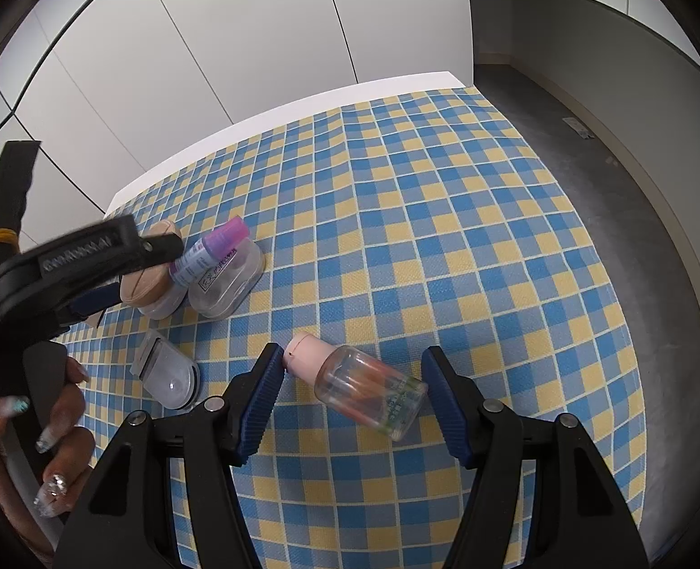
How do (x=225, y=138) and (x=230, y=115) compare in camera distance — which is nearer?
(x=225, y=138)

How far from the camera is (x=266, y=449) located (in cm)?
12.6

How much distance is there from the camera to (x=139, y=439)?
51 mm

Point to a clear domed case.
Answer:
(226, 282)

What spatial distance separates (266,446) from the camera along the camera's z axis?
0.415 feet

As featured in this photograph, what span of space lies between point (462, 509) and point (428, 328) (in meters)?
0.095

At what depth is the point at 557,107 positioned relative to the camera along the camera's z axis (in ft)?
2.840

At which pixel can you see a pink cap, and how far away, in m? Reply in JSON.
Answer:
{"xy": [308, 357], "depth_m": 0.111}

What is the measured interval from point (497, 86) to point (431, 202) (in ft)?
4.711

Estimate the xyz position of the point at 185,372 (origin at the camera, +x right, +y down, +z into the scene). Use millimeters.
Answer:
(-105, 57, 150)

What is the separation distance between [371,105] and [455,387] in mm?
266

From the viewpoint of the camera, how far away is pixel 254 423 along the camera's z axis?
0.075 metres

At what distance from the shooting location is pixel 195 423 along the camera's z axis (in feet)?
0.204

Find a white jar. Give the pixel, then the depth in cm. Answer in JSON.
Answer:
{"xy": [161, 305], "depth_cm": 17.2}

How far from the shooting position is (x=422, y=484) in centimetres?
10.2

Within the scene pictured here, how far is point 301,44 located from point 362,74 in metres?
0.244

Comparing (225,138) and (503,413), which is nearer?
(503,413)

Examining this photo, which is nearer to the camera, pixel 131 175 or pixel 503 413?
pixel 503 413

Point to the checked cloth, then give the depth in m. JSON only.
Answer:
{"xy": [439, 197], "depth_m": 0.169}

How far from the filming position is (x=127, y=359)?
0.581 feet

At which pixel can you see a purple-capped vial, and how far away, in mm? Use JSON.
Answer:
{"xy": [213, 251], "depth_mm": 150}

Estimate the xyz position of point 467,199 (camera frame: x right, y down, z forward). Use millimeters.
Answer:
(76, -54, 163)
